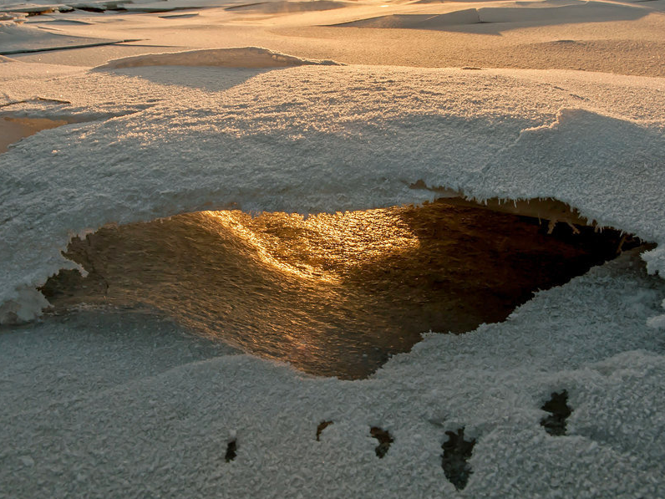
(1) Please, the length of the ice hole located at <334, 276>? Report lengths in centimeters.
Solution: about 95.0 centimeters
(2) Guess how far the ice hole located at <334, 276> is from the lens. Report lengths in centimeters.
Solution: about 113.4 centimeters
